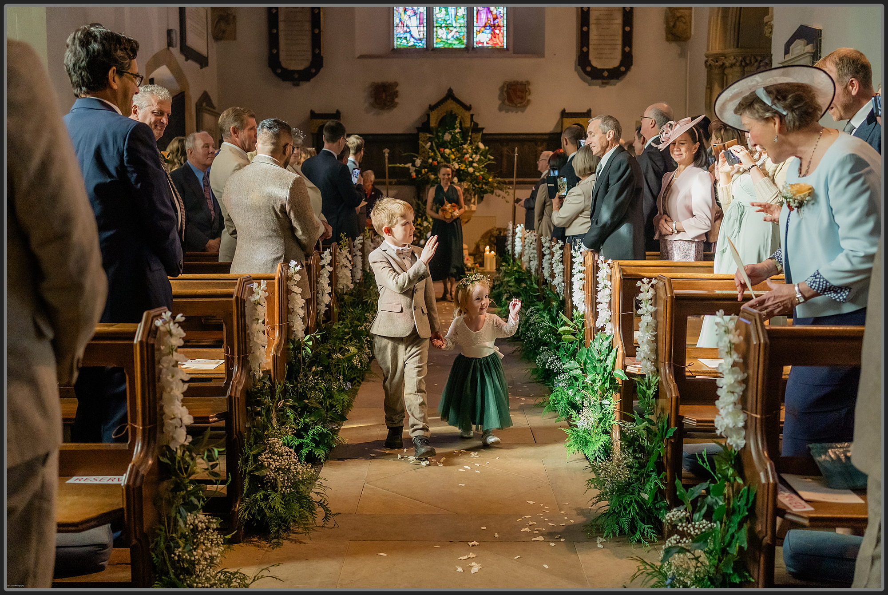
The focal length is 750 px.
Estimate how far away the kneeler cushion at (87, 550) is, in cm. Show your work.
Edges: (55, 547), (112, 547)
Physical size: about 19.0 cm
Size in pixels = 112 - 55 = 57 px
Distance from the camera = focal length * physical size / size in pixels = 750 * 19.0 / 57 = 250.0 cm
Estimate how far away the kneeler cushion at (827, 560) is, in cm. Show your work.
Edges: (783, 551), (856, 560)
Physical size: about 25.0 cm
Size in pixels = sqrt((856 - 783)^2 + (560 - 551)^2) = 74 px
Distance from the camera = focal length * physical size / size in pixels = 750 * 25.0 / 74 = 253.4 cm
